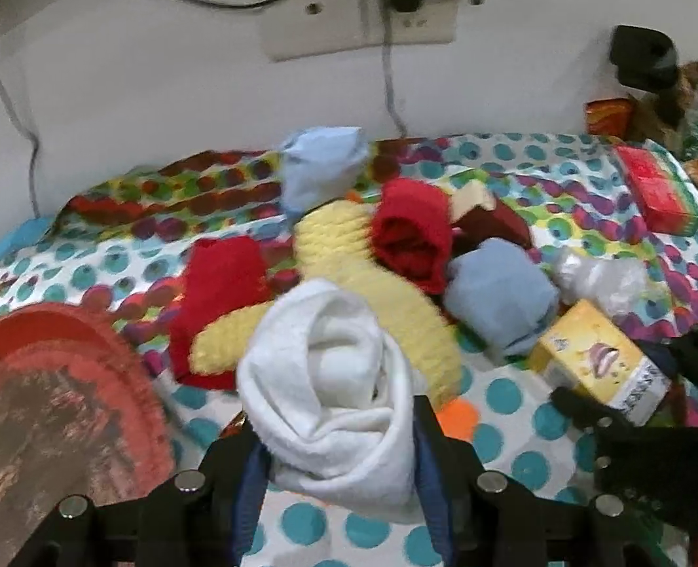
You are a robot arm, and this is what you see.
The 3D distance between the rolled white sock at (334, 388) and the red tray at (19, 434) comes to 0.302m.
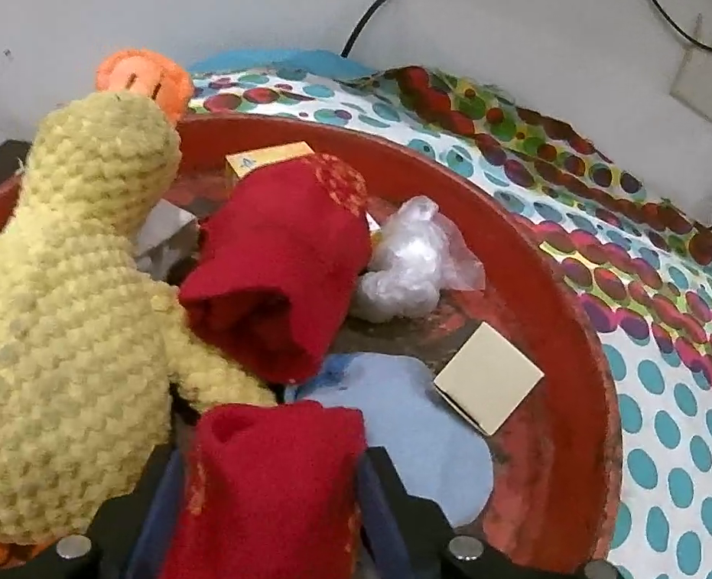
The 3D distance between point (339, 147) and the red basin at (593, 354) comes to 0.184m.
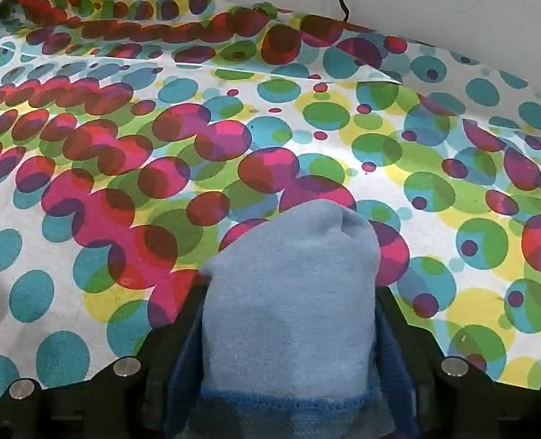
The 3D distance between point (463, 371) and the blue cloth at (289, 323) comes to 0.045m.
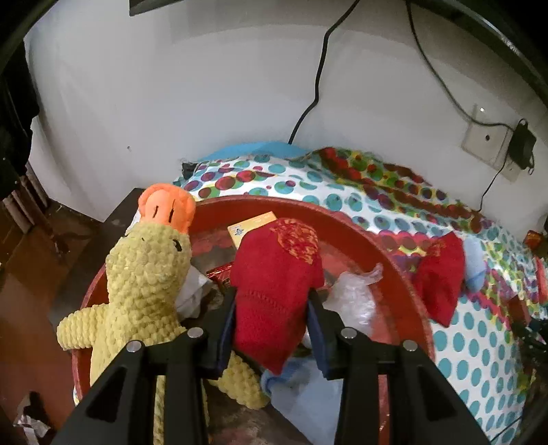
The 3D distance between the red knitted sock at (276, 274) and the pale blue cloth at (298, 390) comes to 0.084m.
